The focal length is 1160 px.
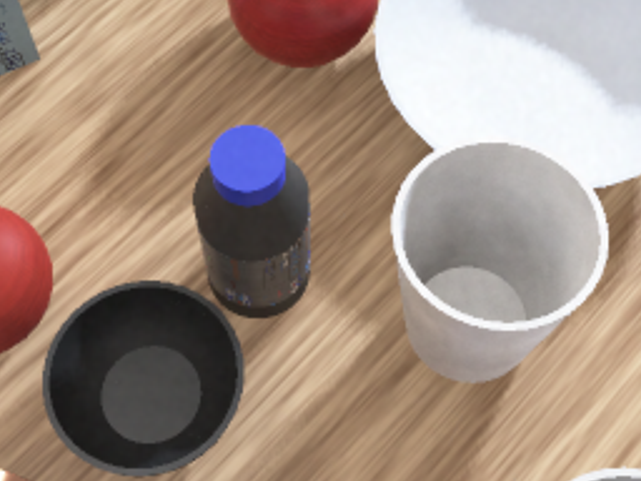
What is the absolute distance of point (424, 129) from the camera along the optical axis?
0.559 meters

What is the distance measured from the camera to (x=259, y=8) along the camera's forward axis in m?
0.555

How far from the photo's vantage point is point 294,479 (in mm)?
517

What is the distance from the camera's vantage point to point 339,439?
1.723 feet

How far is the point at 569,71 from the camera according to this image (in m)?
0.603
